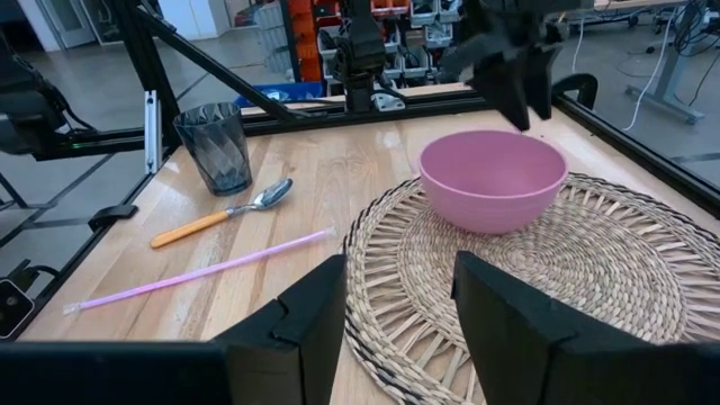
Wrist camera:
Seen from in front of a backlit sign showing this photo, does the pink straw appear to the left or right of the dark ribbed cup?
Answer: left
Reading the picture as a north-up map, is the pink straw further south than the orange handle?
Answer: yes
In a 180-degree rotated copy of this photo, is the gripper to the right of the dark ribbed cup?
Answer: no
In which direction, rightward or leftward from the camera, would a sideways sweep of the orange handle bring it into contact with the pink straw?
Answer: leftward
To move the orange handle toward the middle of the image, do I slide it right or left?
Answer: right
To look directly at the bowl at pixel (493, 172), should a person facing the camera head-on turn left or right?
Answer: left
